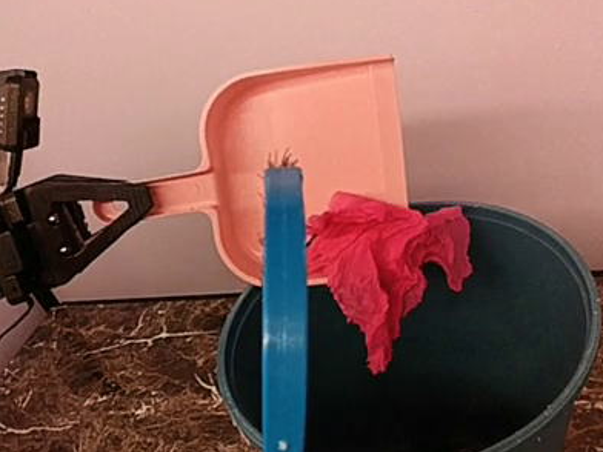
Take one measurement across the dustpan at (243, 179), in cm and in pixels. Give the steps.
Physical size ≈ 16.4 cm
Edges: (150, 190), (404, 161)
Size in the image = √((404 − 150)² + (190 − 161)²) = 256 px
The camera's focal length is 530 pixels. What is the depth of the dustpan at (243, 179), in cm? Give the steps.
Distance from the camera = focal length × physical size ÷ size in the image = 530 × 16.4 ÷ 256 = 34.0 cm
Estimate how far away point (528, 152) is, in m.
0.602
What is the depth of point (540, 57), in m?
0.523
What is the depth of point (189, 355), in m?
0.792
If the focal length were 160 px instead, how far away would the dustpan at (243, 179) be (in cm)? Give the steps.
Distance from the camera = focal length × physical size ÷ size in the image = 160 × 16.4 ÷ 256 = 10.2 cm
